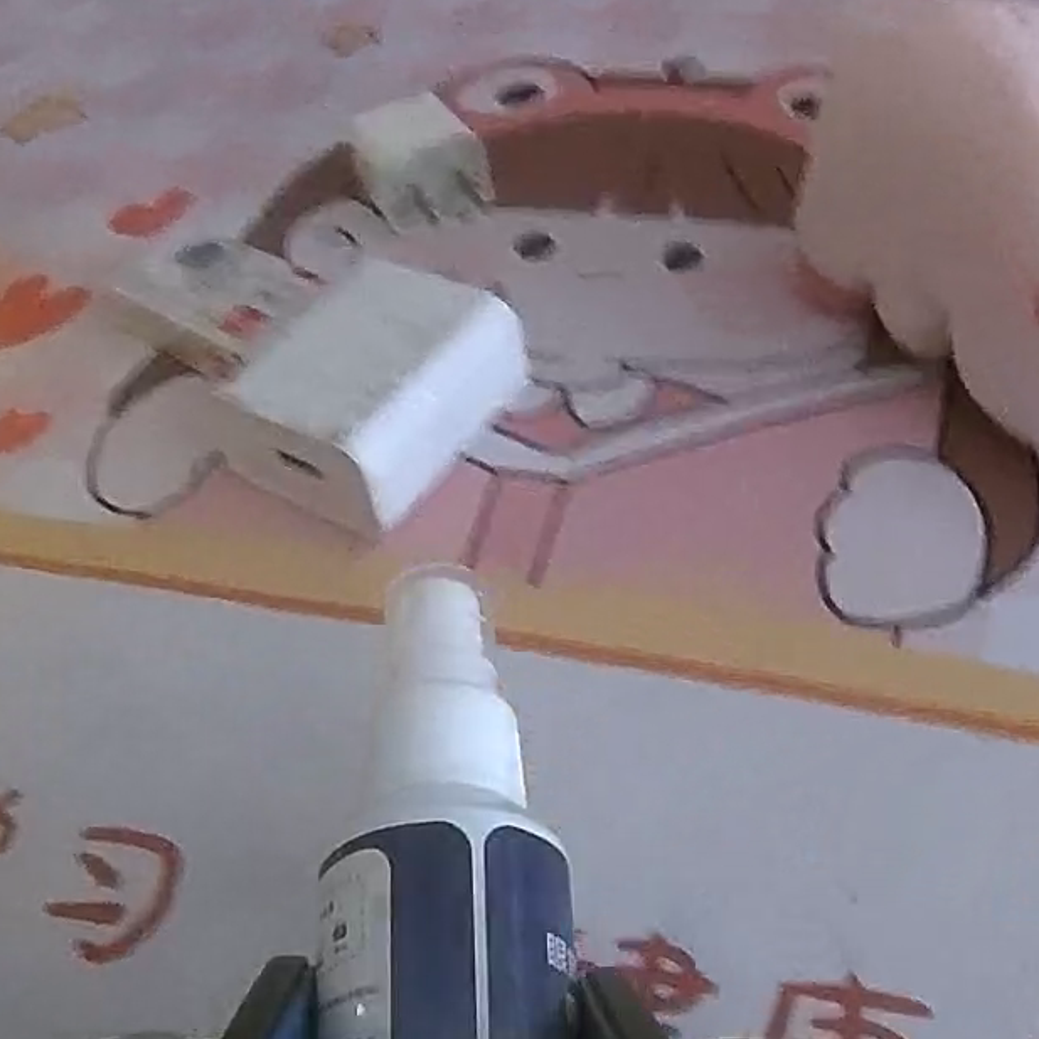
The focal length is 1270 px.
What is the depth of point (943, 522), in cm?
22.4
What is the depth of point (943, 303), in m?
0.22
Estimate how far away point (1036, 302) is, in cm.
19.4
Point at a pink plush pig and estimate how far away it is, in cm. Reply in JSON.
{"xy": [1036, 211], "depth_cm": 19.1}
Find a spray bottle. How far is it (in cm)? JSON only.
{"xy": [435, 852], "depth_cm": 13.7}
